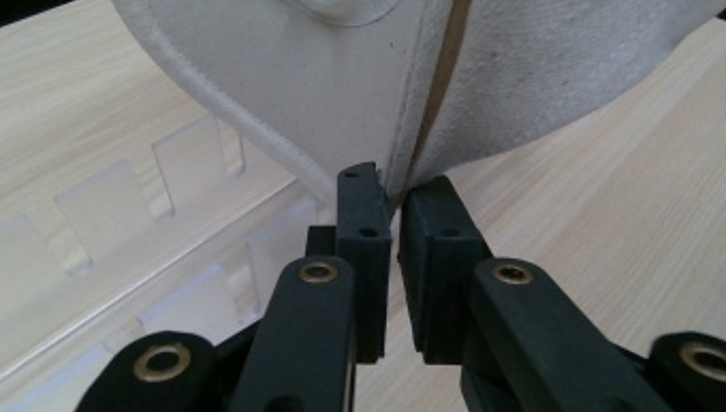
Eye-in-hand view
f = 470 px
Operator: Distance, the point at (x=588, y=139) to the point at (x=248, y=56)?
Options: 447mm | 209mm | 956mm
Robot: 209mm
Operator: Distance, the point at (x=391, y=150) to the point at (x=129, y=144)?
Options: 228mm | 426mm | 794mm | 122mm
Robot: 228mm
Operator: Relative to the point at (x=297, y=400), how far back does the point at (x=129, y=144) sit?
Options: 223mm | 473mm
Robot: 223mm
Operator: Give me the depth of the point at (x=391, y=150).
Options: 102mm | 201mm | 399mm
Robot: 102mm
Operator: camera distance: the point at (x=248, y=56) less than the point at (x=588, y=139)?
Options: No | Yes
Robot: Yes
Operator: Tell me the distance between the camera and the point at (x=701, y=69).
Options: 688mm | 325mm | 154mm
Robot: 325mm
